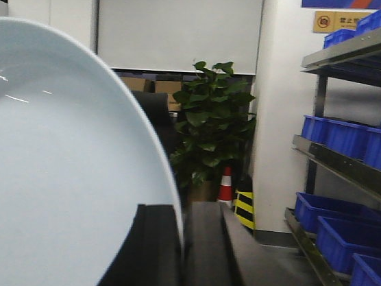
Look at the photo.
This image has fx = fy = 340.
Q: How far off is the point at <255, 203> from whoever took this picture? Reply in plain English.
A: Looking through the camera, the point at <255, 203> is about 2.35 m away.
Q: Could you estimate how far the plate at <49, 172> is from the camera? Reply in plain English.
A: Relative to the camera, the plate at <49, 172> sits at a depth of 0.16 m.
Q: Tell me the distance from the viewpoint to the point at <224, 105>. Reply in plain English.
A: Judging by eye, the point at <224, 105> is 2.54 m from the camera.
Q: Camera-to-point at <151, 161> range? Reply in plain English.
A: The z-distance from the camera to the point at <151, 161> is 0.14 m.
Q: Camera-wise, the point at <103, 256> or the point at <356, 261>, which is closer? Reply in plain English.
A: In this photo, of the point at <103, 256> and the point at <356, 261>, the one closer to the camera is the point at <103, 256>.
Q: Along the viewing direction, how far away is the point at <341, 130>? Reply in plain English.
A: The distance from the camera to the point at <341, 130> is 1.60 m.
Q: How far away from the viewer does the point at <228, 155> sit? Reply in plain English.
A: The depth of the point at <228, 155> is 2.56 m.
